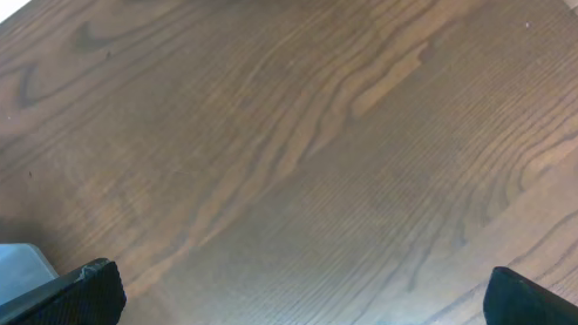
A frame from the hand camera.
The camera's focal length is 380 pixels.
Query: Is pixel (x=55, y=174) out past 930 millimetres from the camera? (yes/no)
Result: No.
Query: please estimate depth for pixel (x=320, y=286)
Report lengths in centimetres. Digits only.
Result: 40.6
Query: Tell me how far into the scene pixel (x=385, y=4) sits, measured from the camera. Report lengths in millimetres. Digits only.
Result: 430
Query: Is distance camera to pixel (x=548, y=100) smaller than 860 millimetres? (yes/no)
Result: Yes.
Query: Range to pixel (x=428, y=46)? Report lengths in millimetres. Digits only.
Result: 423
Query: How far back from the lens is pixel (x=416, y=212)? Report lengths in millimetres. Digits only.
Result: 408
